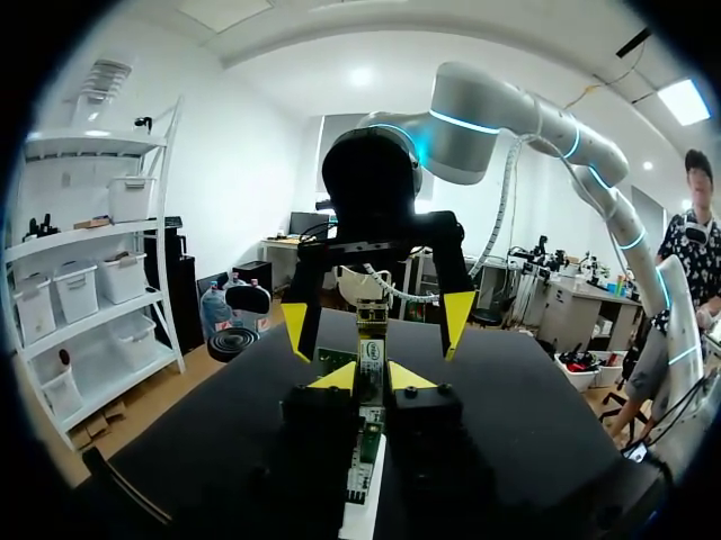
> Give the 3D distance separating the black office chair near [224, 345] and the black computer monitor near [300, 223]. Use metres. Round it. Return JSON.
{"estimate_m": 2.42}
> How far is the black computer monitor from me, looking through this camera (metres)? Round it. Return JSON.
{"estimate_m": 3.15}
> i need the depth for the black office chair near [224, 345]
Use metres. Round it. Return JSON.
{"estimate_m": 1.00}
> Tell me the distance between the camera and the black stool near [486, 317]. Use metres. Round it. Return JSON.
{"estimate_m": 1.81}
